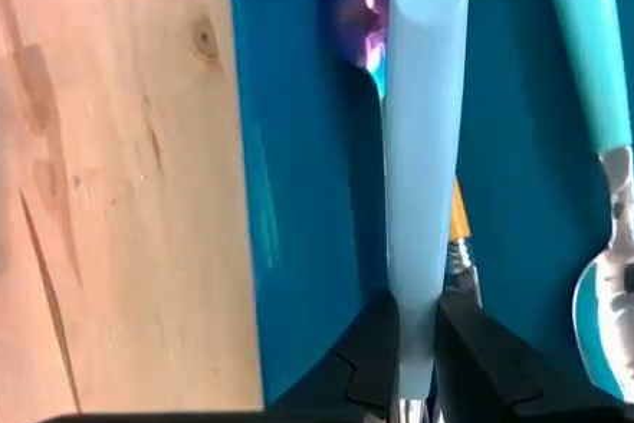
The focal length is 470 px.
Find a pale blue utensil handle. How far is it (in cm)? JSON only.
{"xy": [598, 59], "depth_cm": 13.6}
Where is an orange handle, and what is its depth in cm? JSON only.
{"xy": [463, 233], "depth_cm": 14.6}
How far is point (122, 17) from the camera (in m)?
0.17
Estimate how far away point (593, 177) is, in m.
0.14
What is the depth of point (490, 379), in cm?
6.8
